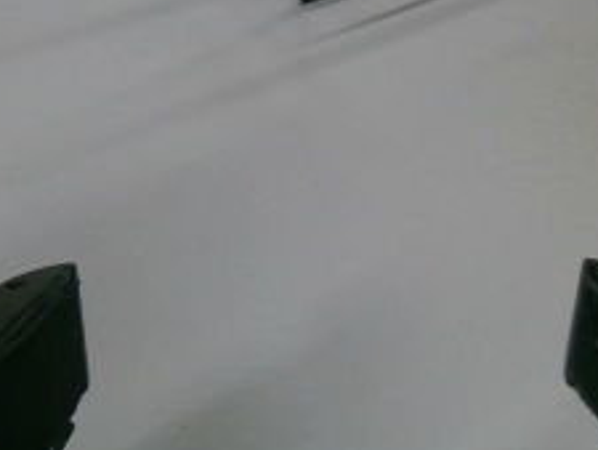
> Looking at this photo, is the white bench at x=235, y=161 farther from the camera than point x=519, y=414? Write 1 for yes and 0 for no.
1
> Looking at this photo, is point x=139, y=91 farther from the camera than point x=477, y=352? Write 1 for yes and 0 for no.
1
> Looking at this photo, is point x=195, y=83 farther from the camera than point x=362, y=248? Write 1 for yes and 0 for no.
1
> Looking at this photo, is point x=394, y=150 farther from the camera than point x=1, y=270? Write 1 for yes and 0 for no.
1
